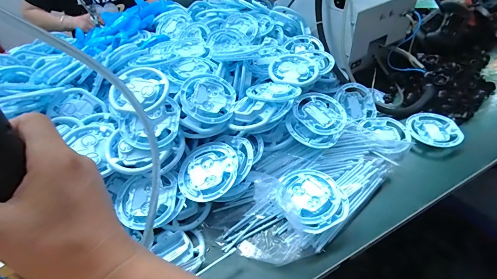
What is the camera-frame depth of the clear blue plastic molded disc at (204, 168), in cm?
47.4
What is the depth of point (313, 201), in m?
0.461
